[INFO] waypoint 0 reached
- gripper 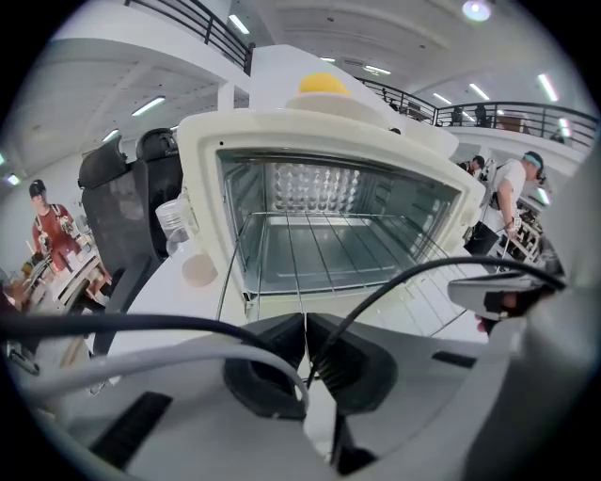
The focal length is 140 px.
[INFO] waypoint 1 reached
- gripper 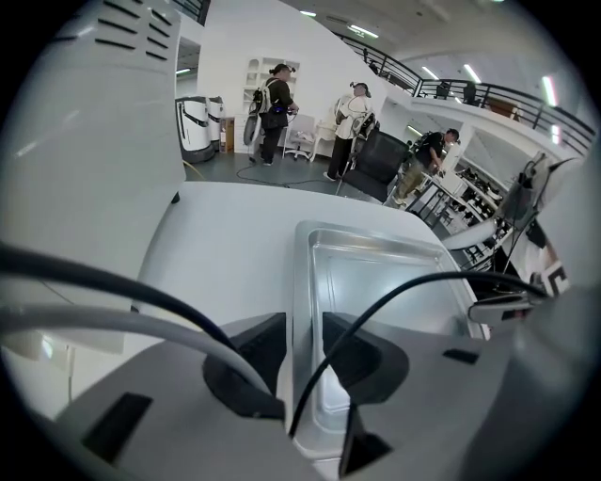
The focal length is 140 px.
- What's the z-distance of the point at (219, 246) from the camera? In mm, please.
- 159 mm.
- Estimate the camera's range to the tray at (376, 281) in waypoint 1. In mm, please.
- 156 mm.
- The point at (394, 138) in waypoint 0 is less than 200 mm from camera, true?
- Yep.
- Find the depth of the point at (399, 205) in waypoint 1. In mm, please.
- 2345 mm.
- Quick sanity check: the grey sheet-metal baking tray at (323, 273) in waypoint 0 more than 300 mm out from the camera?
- Nope.
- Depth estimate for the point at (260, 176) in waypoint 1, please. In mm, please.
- 1921 mm.
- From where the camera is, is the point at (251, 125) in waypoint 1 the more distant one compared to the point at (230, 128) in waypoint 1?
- Nope.
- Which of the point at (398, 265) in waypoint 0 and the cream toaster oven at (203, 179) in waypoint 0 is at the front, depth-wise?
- The cream toaster oven at (203, 179) in waypoint 0.
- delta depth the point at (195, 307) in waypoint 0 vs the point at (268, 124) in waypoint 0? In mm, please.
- 138 mm.
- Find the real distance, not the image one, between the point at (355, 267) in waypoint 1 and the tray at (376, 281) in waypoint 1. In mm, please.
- 32 mm.
